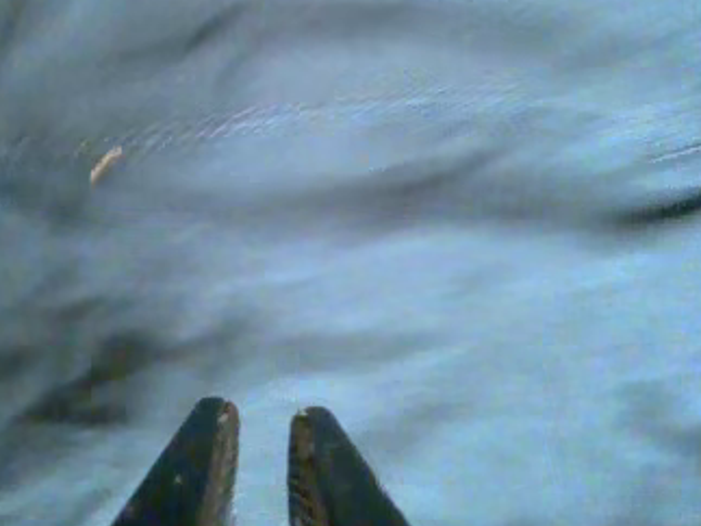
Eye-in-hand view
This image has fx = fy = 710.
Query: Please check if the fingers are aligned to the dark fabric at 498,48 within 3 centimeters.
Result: No
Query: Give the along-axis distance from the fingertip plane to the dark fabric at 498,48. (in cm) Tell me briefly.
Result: Approx. 8.6 centimeters.
